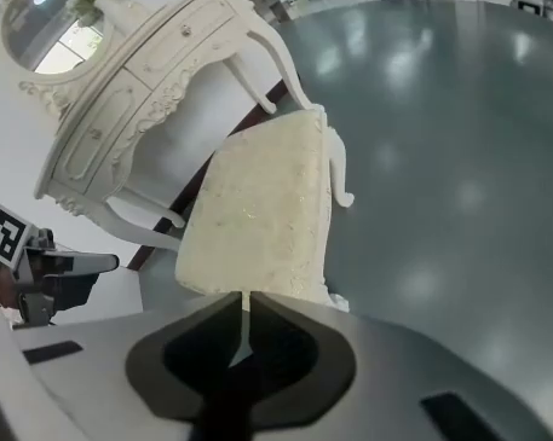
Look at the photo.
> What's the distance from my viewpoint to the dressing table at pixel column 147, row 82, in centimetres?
35.8 centimetres.
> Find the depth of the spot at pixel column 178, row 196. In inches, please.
41.5 inches.
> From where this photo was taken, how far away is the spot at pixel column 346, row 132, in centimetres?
77.2 centimetres.
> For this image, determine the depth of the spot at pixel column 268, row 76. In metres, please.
0.956 metres.
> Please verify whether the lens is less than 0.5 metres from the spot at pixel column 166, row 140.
No.
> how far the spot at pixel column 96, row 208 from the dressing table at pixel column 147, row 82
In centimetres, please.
44.4 centimetres.
